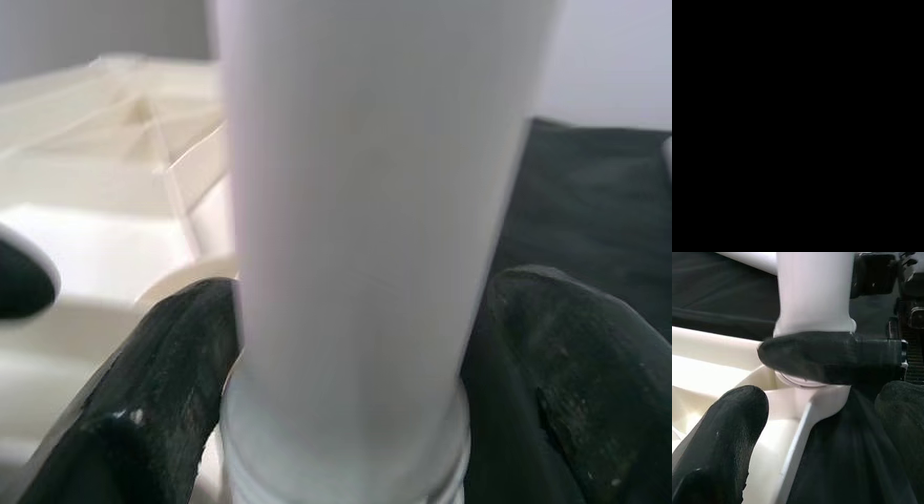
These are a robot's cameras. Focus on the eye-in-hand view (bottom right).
camera-to-pixel [705, 255] distance (centimetres): 36
camera-to-pixel [723, 458] distance (centimetres): 6
pixel [733, 310] or pixel [827, 433] in front: pixel [827, 433]
distance camera to pixel [902, 432] (centimetres): 8
pixel [729, 348] camera range (centimetres): 19
